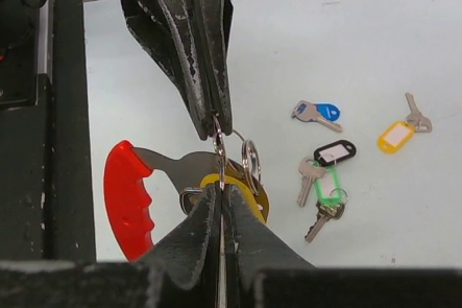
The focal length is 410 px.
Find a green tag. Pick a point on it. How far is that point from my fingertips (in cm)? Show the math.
Where the fingertips would meet: at (222, 192), depth ≈ 14.9 cm
Green tag: at (329, 188), depth ≈ 37.5 cm
Ahead = object depth - fingertip depth = 37.5 - 14.9 = 22.6 cm
Right of the fingertips ≈ 9.6 cm
Down from the fingertips ≈ 2.2 cm
Total distance = sqrt(ahead^2 + right^2 + down^2) = sqrt(22.6^2 + 9.6^2 + 2.2^2) = 24.7 cm
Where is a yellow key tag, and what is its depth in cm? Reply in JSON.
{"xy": [391, 141], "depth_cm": 40.9}
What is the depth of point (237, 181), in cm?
16.3
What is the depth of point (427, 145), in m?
0.410
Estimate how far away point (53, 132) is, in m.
0.400
